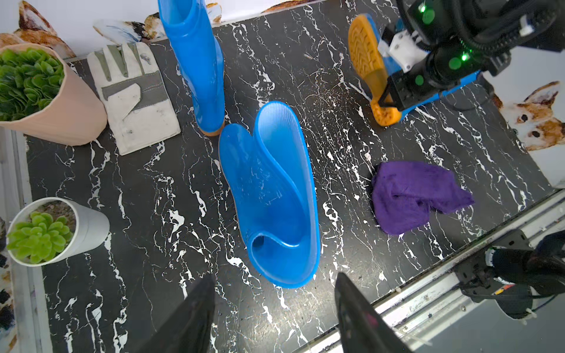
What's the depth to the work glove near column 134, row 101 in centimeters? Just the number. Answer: 43.9
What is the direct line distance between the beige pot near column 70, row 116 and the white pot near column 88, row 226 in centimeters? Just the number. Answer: 18.1
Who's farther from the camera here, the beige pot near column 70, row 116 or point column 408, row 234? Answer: point column 408, row 234
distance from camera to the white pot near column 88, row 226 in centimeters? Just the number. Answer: 31.4
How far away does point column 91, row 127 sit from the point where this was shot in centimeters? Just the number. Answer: 38.8
